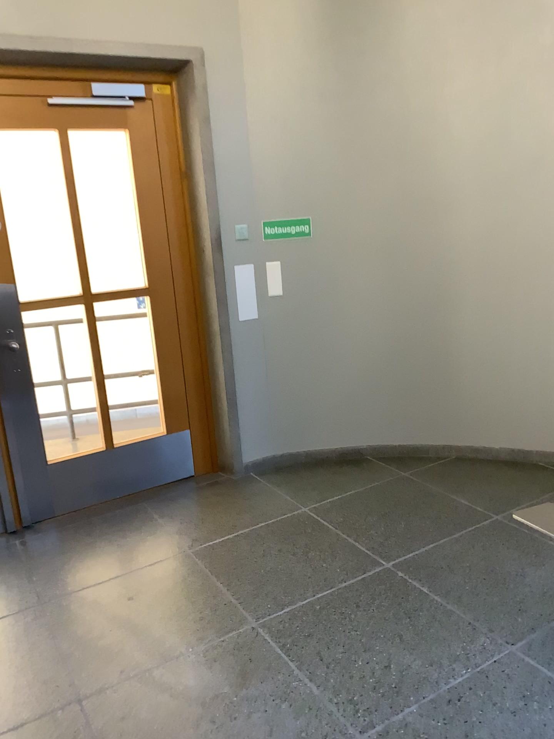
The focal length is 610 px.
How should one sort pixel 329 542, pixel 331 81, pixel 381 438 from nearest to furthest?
pixel 329 542, pixel 331 81, pixel 381 438

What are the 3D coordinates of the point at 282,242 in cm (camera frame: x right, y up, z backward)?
(4, 72, -371)

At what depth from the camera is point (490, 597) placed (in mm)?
2486

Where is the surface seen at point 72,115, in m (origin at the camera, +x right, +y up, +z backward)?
(-1.05, 1.27, -3.17)

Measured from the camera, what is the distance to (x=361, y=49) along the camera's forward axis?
3.48m

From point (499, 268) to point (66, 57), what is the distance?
2583 mm

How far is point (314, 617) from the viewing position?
7.98 ft

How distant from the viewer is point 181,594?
8.71ft

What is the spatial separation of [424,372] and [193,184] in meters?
1.80

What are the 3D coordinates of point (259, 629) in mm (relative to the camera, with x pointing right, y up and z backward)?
(-62, -1041, -2387)

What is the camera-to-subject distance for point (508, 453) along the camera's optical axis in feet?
12.6

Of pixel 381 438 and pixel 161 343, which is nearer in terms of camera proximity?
pixel 161 343

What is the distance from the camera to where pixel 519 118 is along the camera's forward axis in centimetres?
336

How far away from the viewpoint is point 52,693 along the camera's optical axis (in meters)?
2.14

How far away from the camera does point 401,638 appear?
2.30m

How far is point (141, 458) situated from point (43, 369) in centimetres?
117

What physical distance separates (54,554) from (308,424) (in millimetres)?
1692

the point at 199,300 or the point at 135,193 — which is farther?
the point at 199,300

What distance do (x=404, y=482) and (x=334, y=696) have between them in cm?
171

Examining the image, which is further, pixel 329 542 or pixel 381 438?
pixel 381 438

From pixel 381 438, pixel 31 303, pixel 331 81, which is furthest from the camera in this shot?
pixel 381 438

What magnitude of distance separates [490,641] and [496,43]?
2.98 metres

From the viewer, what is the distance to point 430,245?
12.0 ft
